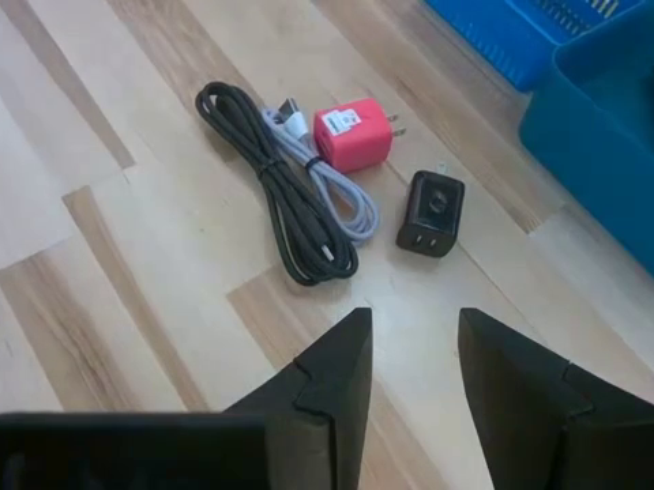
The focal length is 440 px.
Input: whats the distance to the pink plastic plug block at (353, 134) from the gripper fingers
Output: Approximately 17.4 cm
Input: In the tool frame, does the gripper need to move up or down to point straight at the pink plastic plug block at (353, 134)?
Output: Up
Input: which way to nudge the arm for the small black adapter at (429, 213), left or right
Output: Right
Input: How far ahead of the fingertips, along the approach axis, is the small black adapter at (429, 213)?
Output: Approximately 14.2 cm
